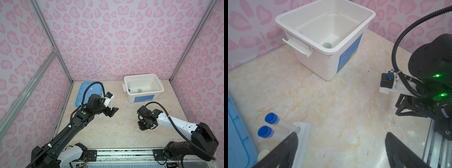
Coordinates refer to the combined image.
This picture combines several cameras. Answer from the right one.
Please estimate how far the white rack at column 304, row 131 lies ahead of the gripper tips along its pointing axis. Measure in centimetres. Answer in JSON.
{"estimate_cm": 11.6}
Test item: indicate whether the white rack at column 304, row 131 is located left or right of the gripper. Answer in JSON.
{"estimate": "left"}
